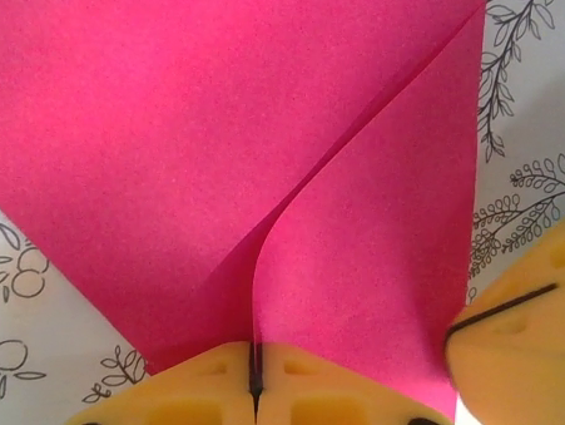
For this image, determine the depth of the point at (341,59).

Roughly 9.4cm.

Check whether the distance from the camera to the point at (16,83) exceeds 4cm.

Yes.

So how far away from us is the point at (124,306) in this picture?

Estimated at 8.6cm.

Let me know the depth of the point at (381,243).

10.1cm or so.

